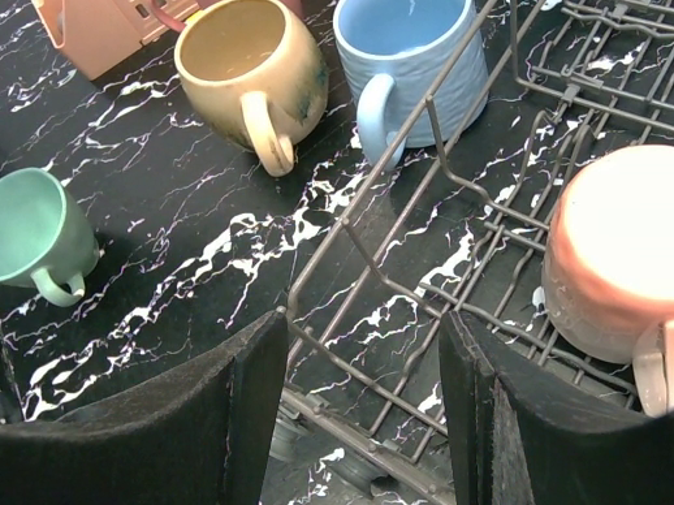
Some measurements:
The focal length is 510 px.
| left or right from the fingertips to the ribbed blue mug at [404, 17] | Right. |
| lateral correction for the green cup at [33, 232] | Left. |
| forward end effector travel left to the glossy mauve ceramic mug at [652, 247] | 5.3 cm. |
| sideways offset of the glossy mauve ceramic mug at [652, 247] from fingertips | Right by 11.6 cm. |
| the tan mug at [273, 111] left-right offset relative to the gripper | Left by 6.7 cm. |
| the tan mug at [273, 111] forward distance from tips along the gripper's pointing direction | 21.6 cm. |
